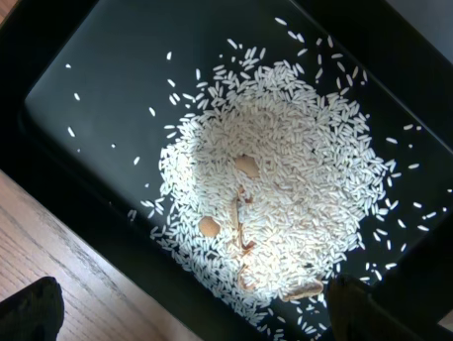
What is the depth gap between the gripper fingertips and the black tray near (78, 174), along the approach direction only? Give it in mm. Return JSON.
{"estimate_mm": 116}
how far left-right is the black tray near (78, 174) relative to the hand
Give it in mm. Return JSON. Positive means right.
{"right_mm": -73}
